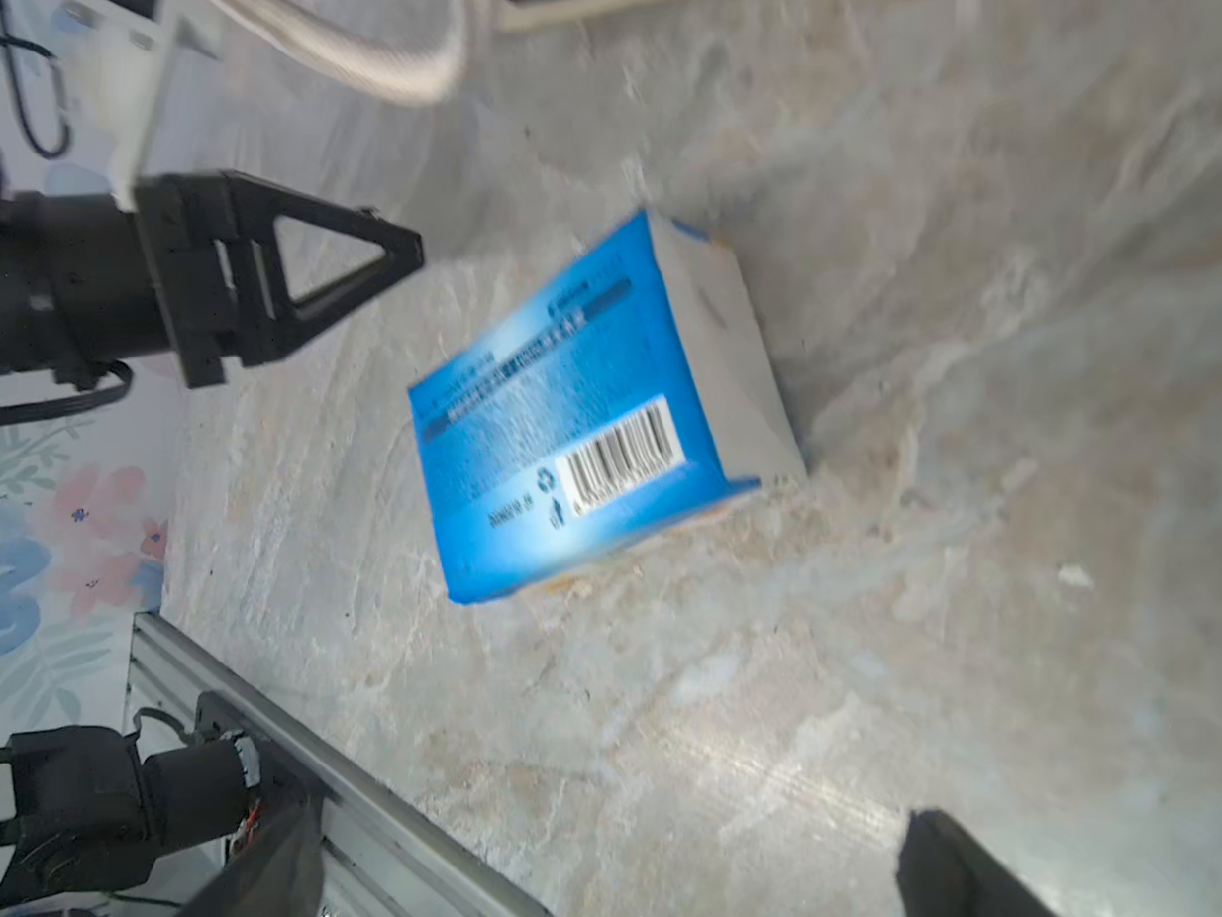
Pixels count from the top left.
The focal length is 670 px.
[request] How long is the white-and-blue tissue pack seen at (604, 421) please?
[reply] 0.149 m.
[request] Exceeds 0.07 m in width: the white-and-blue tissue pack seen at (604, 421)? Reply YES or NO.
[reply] YES.
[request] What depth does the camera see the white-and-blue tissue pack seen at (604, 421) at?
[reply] 0.230 m.
